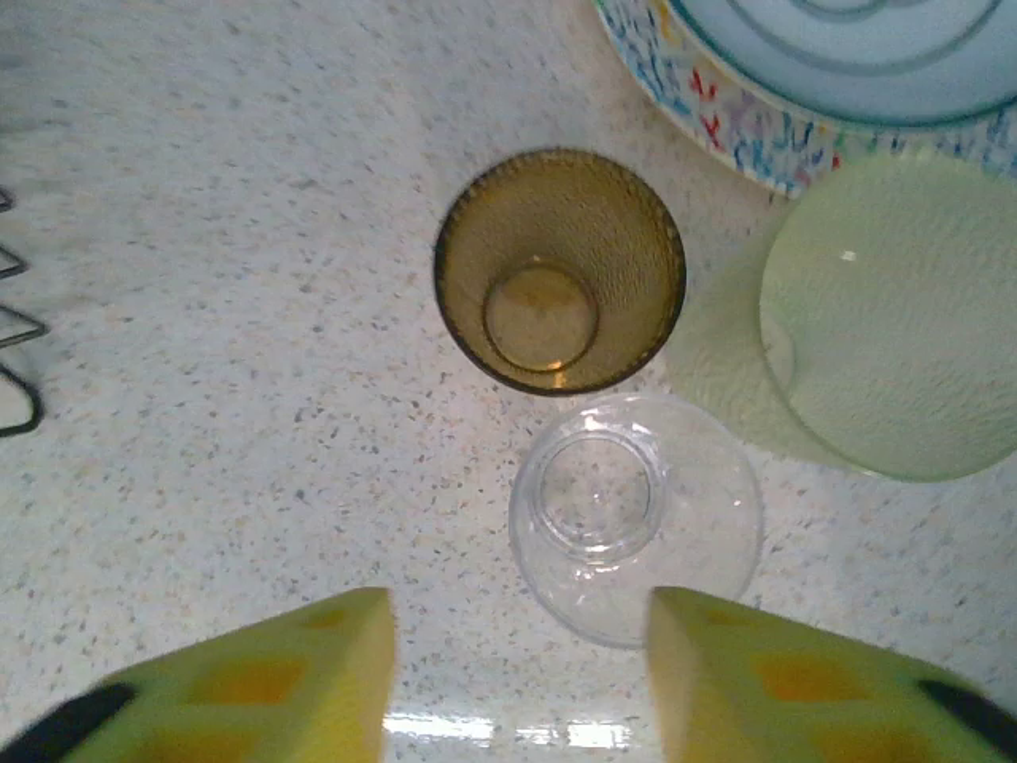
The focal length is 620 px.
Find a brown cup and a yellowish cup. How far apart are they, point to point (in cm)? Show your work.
Brown cup: pixel (560, 271), depth ~ 25.6 cm
Yellowish cup: pixel (882, 318), depth ~ 15.5 cm
Offset across the image ~ 7.9 cm
Depth offset = 25.6 - 15.5 = 10.1 cm
Distance = sqrt(offset across the image**2 + depth offset**2) = sqrt(7.9**2 + 10.1**2) = 12.8 cm
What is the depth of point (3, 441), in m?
0.249
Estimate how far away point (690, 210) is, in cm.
26.2
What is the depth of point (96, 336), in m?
0.252
